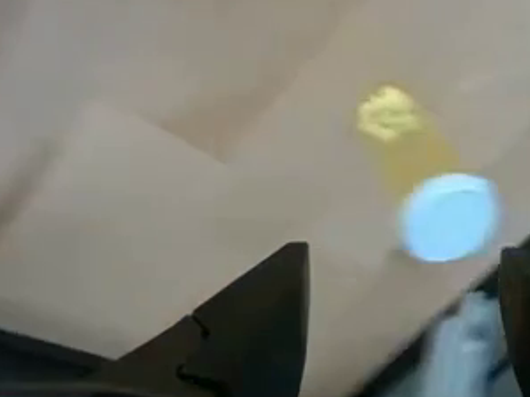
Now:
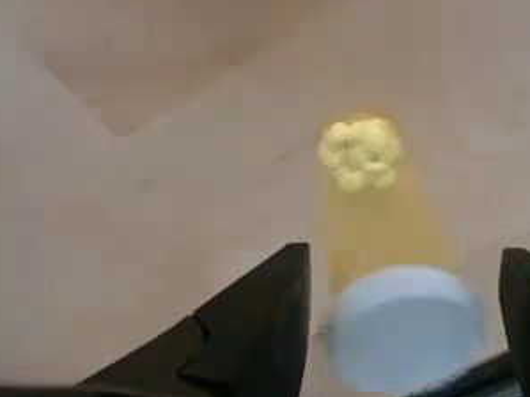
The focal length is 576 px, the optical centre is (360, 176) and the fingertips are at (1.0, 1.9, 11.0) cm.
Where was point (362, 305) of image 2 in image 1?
[418, 210]
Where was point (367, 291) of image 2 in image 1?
[416, 199]
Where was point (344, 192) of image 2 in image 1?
[384, 142]
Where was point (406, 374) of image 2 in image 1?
[458, 243]
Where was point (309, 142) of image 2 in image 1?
[351, 120]
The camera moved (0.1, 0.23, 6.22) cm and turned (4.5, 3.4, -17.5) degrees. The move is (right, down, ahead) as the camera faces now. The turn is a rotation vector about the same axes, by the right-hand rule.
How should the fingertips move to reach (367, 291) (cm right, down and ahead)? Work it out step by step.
In image 1: (416, 199)
Lens distortion: small
Corrected for the turn = (416, 199) rotated by (-4.5, -3.4, 17.5) degrees = (366, 254)
Disparity in y = 254 − 291 = -37 px
Pixels from centre = 254 − 176 = 78 px
Depth = (focal length × move down − pixels from centre × move ahead) ÷ disparity = (576 × 0.23 − 78 × 6.22) ÷ (-37) = (132.48 − 485.16) ÷ (-37) = -352.68 ÷ (-37) = 9.5 cm
Right of the camera = (x − centre x) × depth ÷ focal length = (367 − 360) × 9.5 ÷ 576 = 0.1 cm
Down from the camera = (y − centre y) × depth ÷ focal length = (291 − 176) × 9.5 ÷ 576 = 1.9 cm
Offset = (right, down, depth) − fingertips = (0.1, 1.9, 9.5) − (1.0, 1.9, 11.0) = (-0.9, 0.0, -1.5) cm
Would closing now pinch that exact spot? yes
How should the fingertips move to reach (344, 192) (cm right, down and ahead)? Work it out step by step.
In image 1: (384, 142)
Lens distortion: small
Corrected for the turn = (384, 142) rotated by (-4.5, -3.4, 17.5) degrees = (353, 190)
Disparity in x = 353 − 344 = 9 px, too small to triangulate
Estimated depth ≈ 14.1 cm
Right of the camera = (x − centre x) × depth ÷ focal length = (344 − 360) × 14.1 ÷ 576 = -0.4 cm
Down from the camera = (y − centre y) × depth ÷ focal length = (192 − 176) × 14.1 ÷ 576 = 0.4 cm
Offset = (right, down, depth) − fingertips = (-0.4, 0.4, 14.1) − (1.0, 1.9, 11.0) = (-1.4, -1.5, 3.1) cm
Would closing now pinch that exact spot? no
